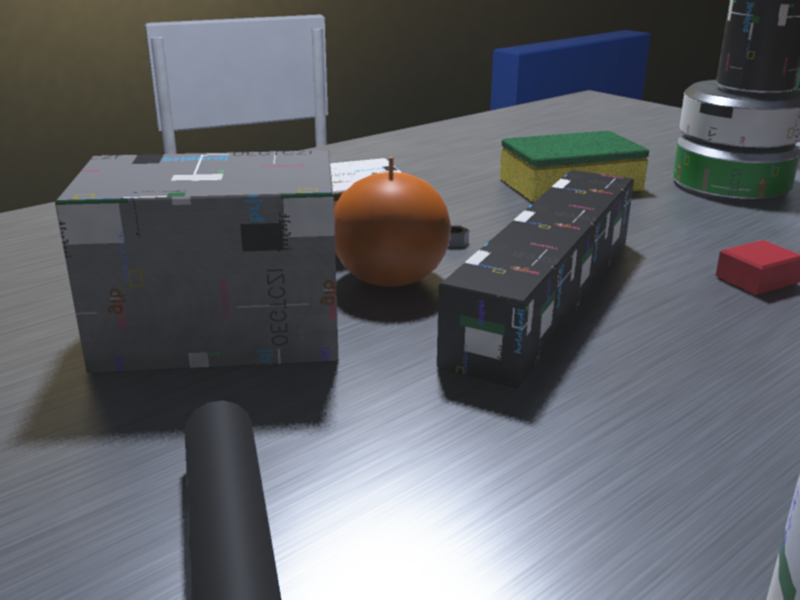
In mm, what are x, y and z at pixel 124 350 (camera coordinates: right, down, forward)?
(-123, 23, 370)

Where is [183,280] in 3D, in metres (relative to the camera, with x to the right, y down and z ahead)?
(-0.094, -0.008, 0.358)

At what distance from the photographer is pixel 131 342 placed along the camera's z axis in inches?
14.50

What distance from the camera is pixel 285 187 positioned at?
354 millimetres

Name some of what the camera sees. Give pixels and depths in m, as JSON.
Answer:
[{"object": "box", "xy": [202, 260], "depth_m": 0.355}, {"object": "can", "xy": [735, 172], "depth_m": 0.580}]

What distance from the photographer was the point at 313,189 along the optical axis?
35.2cm

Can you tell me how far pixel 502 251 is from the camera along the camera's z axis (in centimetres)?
39.3

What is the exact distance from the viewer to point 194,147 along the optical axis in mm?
2610

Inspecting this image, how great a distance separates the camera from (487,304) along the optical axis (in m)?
0.353

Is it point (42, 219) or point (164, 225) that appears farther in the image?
point (42, 219)

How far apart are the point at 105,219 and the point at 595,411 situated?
0.219 metres

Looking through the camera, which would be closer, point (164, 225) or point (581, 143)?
point (164, 225)

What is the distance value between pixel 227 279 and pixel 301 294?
3.3cm

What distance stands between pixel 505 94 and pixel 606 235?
1.561m

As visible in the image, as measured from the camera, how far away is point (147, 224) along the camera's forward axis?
0.346 metres

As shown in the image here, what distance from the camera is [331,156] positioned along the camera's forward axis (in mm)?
693

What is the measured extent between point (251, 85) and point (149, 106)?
650 mm

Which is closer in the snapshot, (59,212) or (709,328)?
(59,212)
